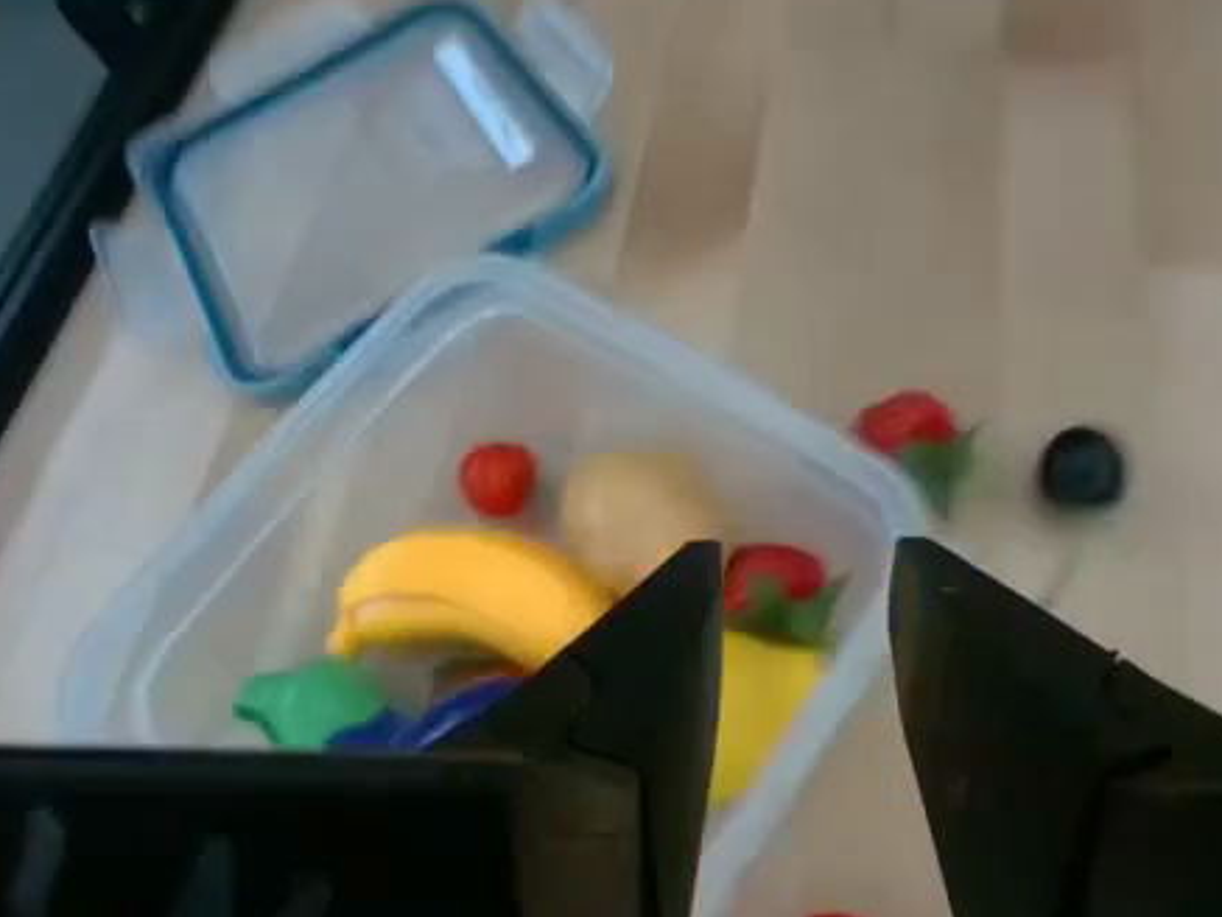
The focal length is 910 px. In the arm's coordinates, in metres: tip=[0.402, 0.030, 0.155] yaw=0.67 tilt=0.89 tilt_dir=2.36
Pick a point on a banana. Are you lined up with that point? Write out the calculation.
Banana: at (457, 585)
Spot straight below the gripper: (837, 795)
Gap right in the picture ≈ -0.103 m
Gap up in the picture ≈ 0.055 m
Picture right, in the arm's axes = (cos(yaw), sin(yaw)) = (cos(0.67), sin(0.67)) = (0.784, 0.621)
Picture up, in the arm's axes = (-sin(yaw), cos(yaw)) = (-0.621, 0.784)
Move = gap right · picture right + gap up · picture up = -0.103 · (0.784, 0.621) + 0.055 · (-0.621, 0.784) = (-0.115, -0.021) m
Goal = tip + move = (0.402, 0.030) + (-0.115, -0.021) = (0.287, 0.009) m
Length of the move = √((-0.115)² + (-0.021)²) = 0.117 m
Lined up (within 0.02 m)? 0.117 ≥ 0.02, so no
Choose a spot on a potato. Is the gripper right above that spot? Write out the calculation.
Potato: at (636, 501)
Spot straight below the gripper: (837, 795)
Gap right in the picture ≈ -0.050 m
Gap up in the picture ≈ 0.074 m
Picture right, in the arm's axes = (cos(yaw), sin(yaw)) = (cos(0.67), sin(0.67)) = (0.784, 0.621)
Picture up, in the arm's axes = (-sin(yaw), cos(yaw)) = (-0.621, 0.784)
Move = gap right · picture right + gap up · picture up = -0.050 · (0.784, 0.621) + 0.074 · (-0.621, 0.784) = (-0.085, 0.027) m
Goal = tip + move = (0.402, 0.030) + (-0.085, 0.027) = (0.317, 0.057) m
Length of the move = √((-0.085)² + 0.027²) = 0.089 m
Lined up (within 0.02 m)? 0.089 ≥ 0.02, so no
